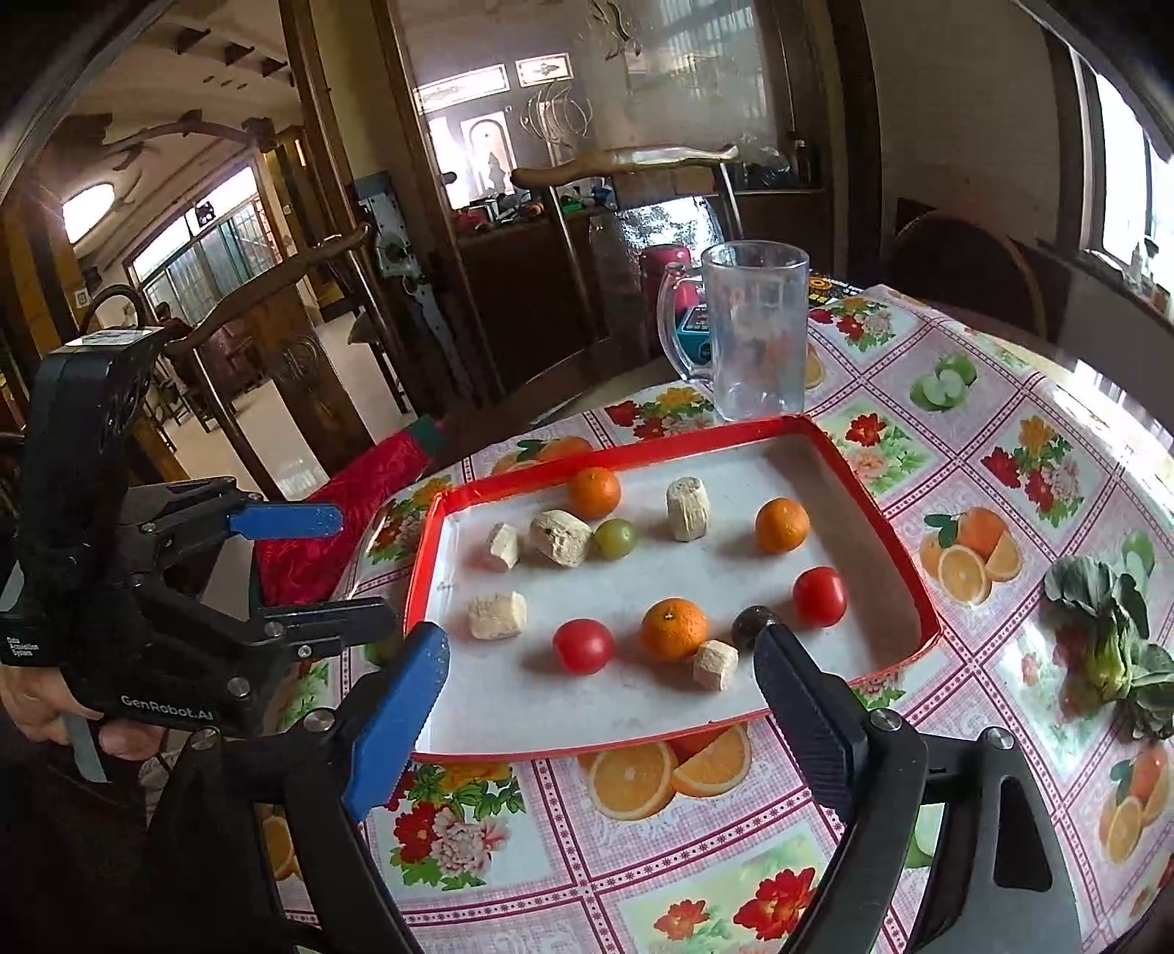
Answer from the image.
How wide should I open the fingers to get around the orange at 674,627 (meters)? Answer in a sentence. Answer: I'd put it at 0.035 m.
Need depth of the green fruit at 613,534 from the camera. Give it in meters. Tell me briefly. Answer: Looks like 0.285 m.
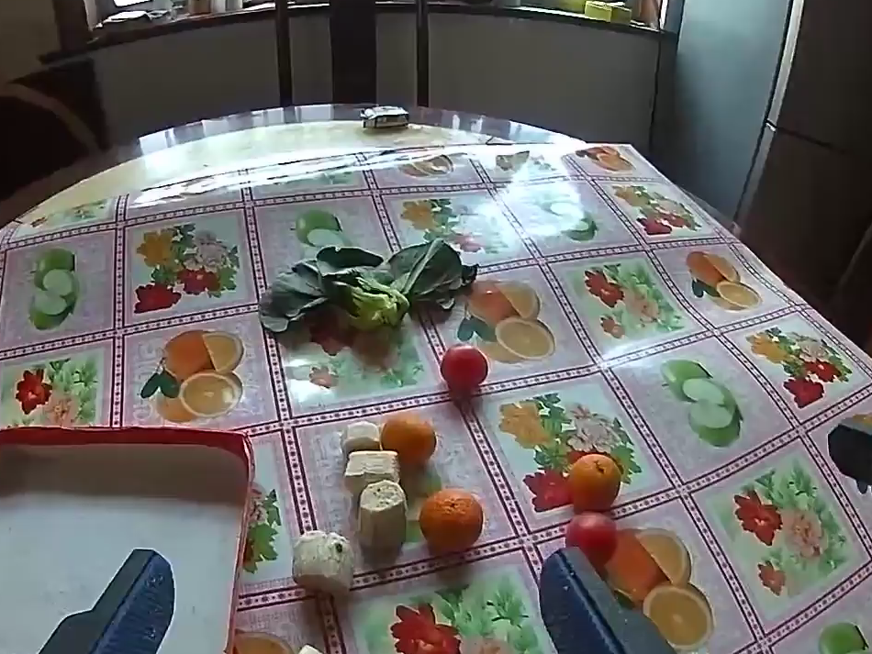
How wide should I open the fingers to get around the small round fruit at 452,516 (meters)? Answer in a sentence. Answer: I'd put it at 0.036 m.
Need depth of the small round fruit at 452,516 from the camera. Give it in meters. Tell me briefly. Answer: Looks like 0.304 m.
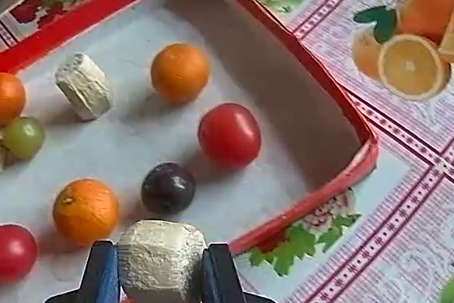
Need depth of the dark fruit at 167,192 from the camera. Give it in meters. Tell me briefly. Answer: Looks like 0.235 m.
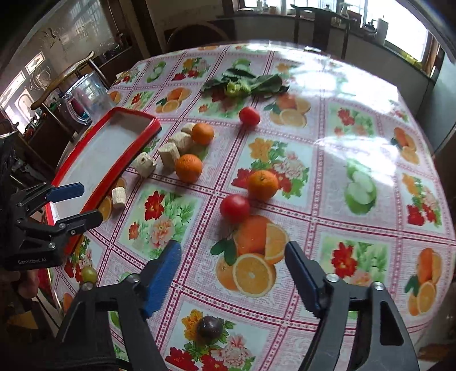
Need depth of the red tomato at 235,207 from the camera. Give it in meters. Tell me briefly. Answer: Looks like 0.184 m.
